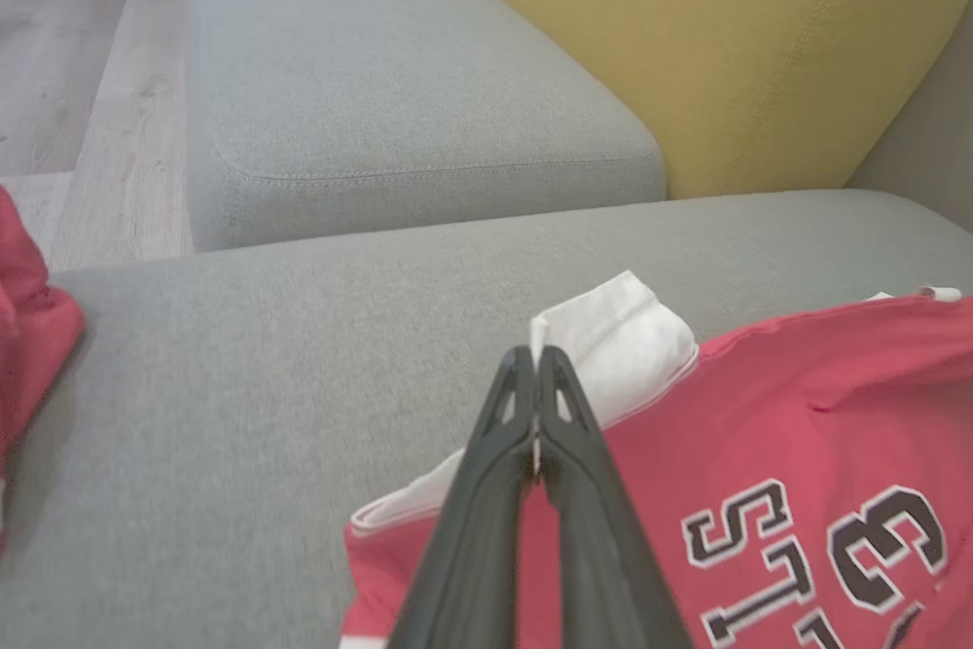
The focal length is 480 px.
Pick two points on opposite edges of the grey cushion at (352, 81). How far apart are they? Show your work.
Physical span ~ 52.7 cm
Endpoints: (188, 100), (571, 58)
Apparent span = sqrt((571 - 188)**2 + (100 - 58)**2) = 385 px
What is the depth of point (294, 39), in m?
0.576
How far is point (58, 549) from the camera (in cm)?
17.4
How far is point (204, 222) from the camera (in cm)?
45.3
